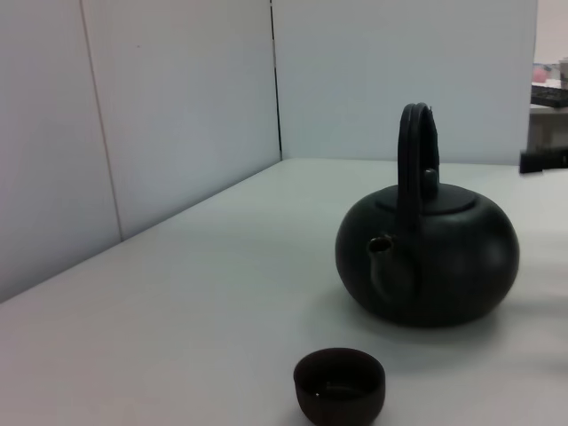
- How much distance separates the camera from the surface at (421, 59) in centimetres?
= 83.2
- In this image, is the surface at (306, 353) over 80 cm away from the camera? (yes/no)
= No
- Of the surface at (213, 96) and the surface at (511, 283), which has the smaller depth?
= surface at (511, 283)
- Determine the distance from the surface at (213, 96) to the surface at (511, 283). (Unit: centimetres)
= 51.5
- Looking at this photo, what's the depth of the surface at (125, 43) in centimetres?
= 61.3
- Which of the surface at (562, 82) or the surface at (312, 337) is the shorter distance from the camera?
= surface at (312, 337)
